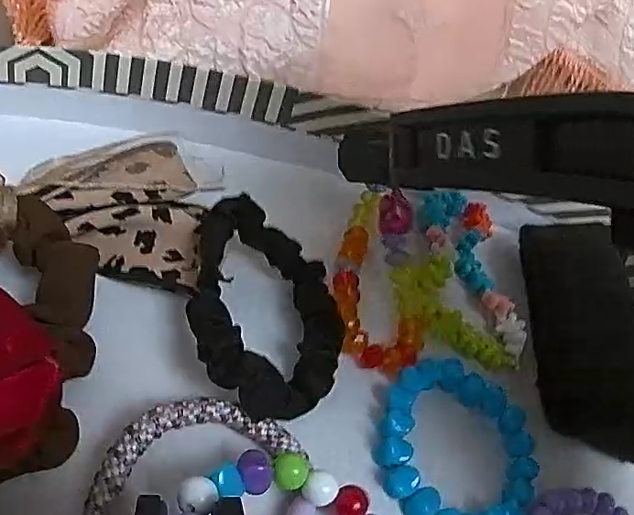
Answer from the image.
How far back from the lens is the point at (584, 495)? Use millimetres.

approx. 172 mm

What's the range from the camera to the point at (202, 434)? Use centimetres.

approx. 14.4 cm

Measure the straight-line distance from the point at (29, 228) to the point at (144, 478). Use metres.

approx. 0.077 m

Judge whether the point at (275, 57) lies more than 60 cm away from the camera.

no

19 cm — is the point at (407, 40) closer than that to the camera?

no

